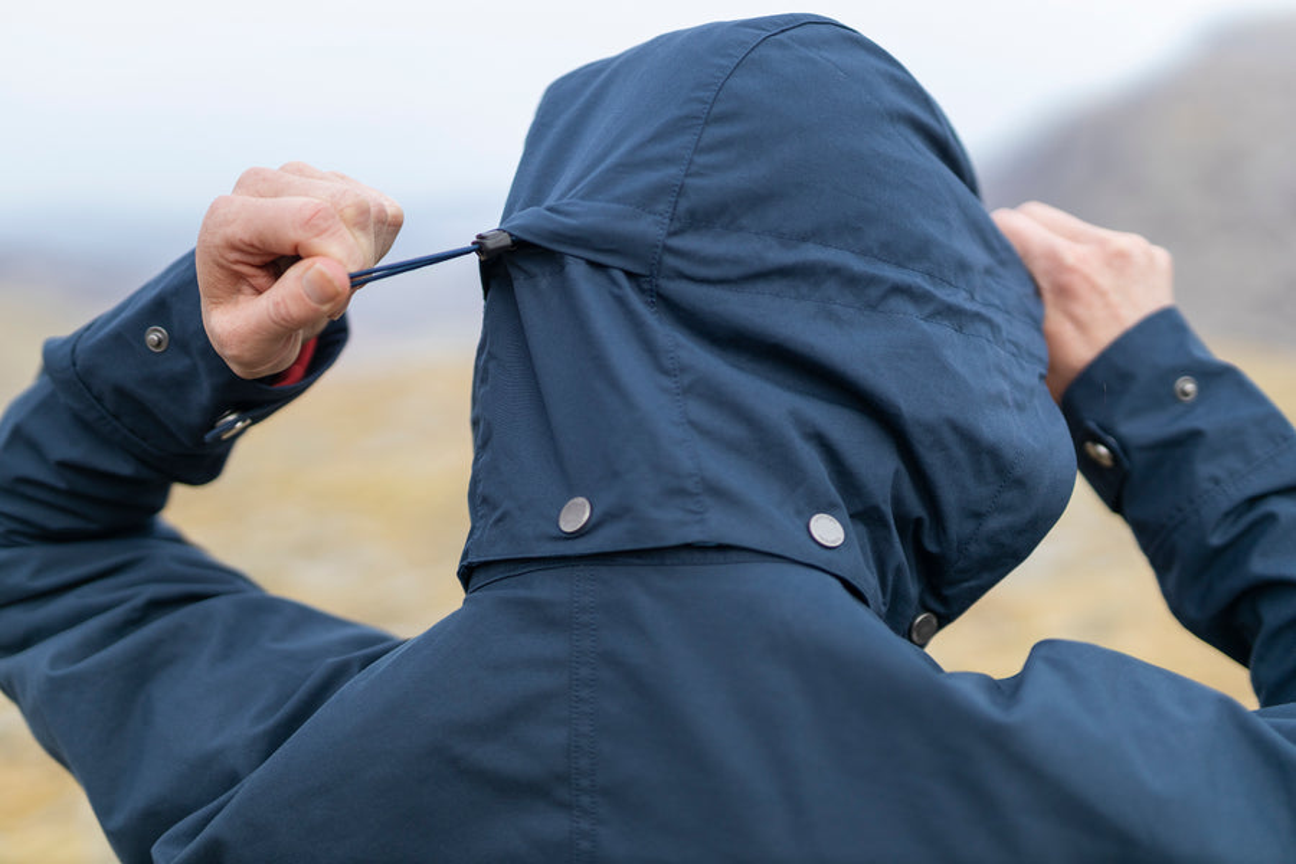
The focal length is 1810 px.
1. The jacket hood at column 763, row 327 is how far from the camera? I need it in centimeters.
It's 73.5 cm away.
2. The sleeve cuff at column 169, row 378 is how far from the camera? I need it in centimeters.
It's 86.7 cm away.
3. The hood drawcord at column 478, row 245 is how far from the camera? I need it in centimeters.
It's 74.5 cm away.
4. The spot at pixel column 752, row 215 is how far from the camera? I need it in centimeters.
It's 75.3 cm away.
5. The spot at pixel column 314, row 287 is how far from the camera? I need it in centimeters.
It's 73.7 cm away.
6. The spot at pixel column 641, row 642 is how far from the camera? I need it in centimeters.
It's 69.2 cm away.
